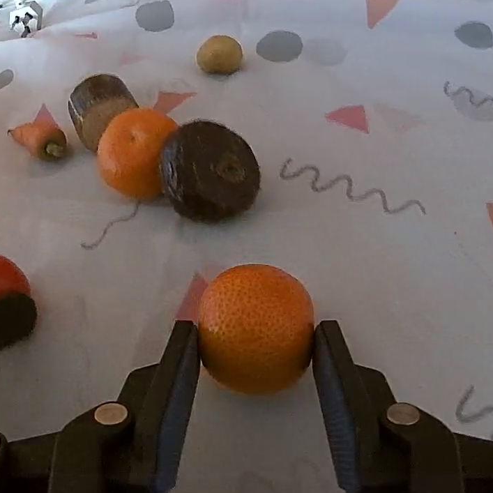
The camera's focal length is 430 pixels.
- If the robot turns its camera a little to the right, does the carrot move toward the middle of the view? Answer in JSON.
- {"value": "no"}
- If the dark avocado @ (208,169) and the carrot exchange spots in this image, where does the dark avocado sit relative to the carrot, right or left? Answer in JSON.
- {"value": "left"}
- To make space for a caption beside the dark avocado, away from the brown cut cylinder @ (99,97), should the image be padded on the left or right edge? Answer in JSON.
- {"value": "right"}
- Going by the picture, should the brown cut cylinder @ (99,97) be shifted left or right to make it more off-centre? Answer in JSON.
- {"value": "left"}
